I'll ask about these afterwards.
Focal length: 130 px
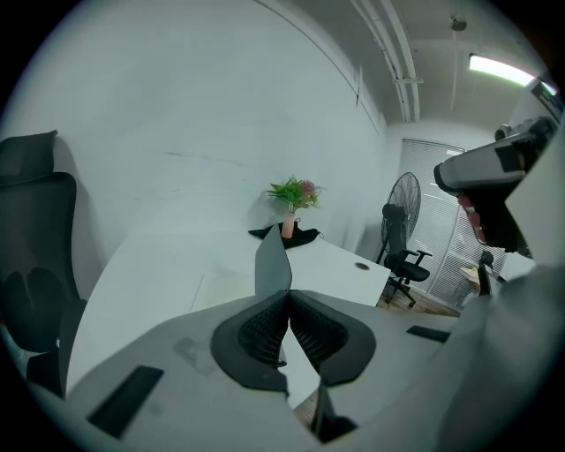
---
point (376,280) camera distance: 15.4 in
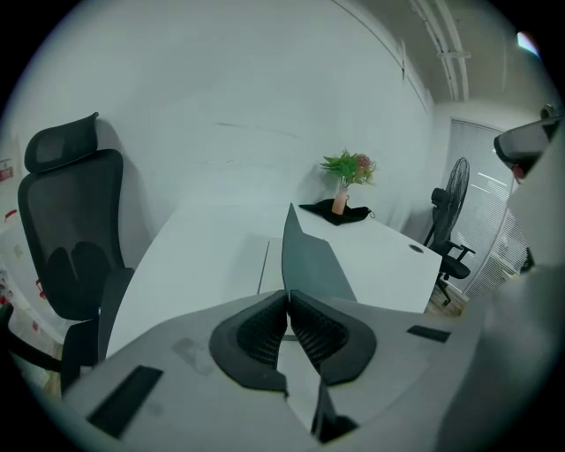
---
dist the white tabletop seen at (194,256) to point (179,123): 17.0 in
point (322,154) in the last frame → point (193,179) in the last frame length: 22.0 in
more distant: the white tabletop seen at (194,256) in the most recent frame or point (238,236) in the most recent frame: Point (238,236) in the most recent frame
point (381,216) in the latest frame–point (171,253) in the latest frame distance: 56.8 in
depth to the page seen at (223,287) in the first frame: 10.3 in
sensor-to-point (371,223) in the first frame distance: 82.9 in
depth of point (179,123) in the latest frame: 11.8 in
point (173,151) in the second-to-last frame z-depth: 13.6 in
